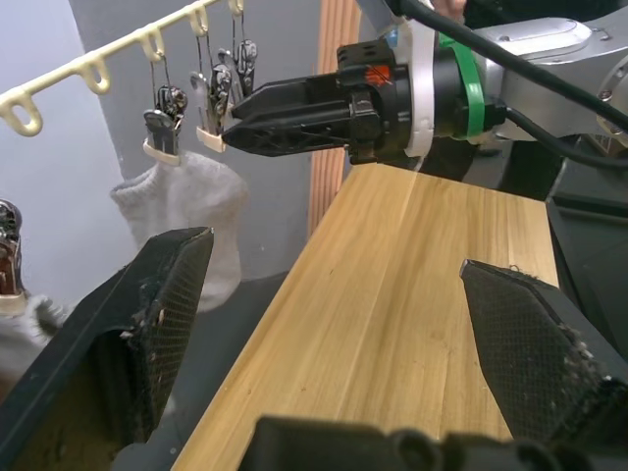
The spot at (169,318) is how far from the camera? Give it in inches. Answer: Roughly 2.8 in.
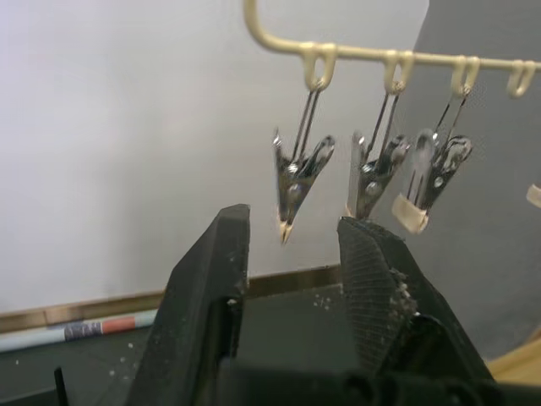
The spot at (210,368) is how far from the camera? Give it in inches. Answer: Roughly 2.2 in.
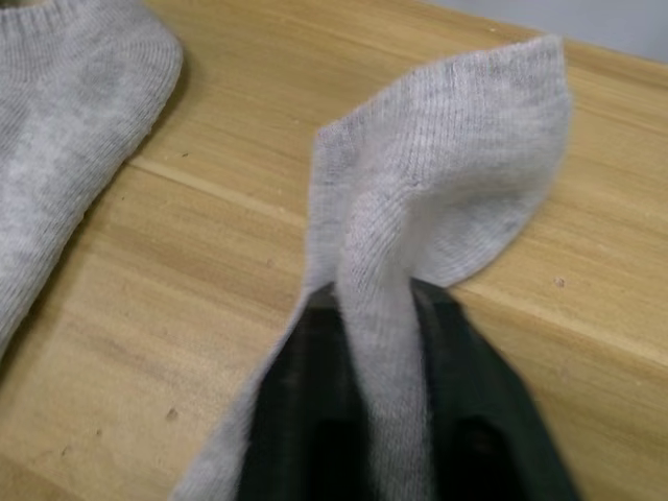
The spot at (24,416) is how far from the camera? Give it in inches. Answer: Roughly 4.2 in.
